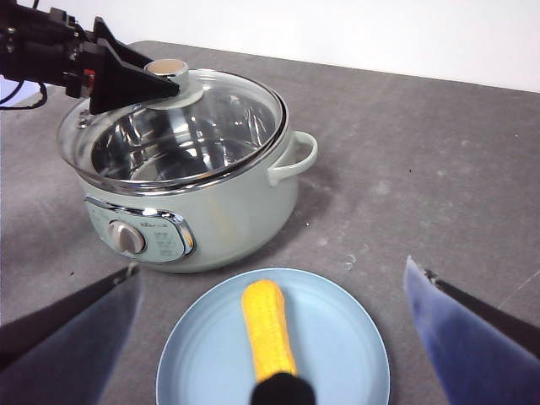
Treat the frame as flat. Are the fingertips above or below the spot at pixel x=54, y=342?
The fingertips appear above the spot at pixel x=54, y=342 in the frame.

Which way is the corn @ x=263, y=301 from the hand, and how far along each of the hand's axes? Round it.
Seen from the gripper's frame, the fingertips reach the corn by moving 1 cm to the left, 15 cm down and 18 cm forward.

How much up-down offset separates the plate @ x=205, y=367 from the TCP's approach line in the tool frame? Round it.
Viewed through the wrist-mounted camera, the plate is displaced vertically from the gripper's boresight by 20 cm down.

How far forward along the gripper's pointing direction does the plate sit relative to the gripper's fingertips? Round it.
Along the gripper's pointing direction, the plate lies ahead of the fingertips by 16 cm.

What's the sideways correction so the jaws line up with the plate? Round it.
To be in line with the plate, the fingertips should slide 7 cm to the left.

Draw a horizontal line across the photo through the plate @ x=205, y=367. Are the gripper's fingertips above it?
Yes.

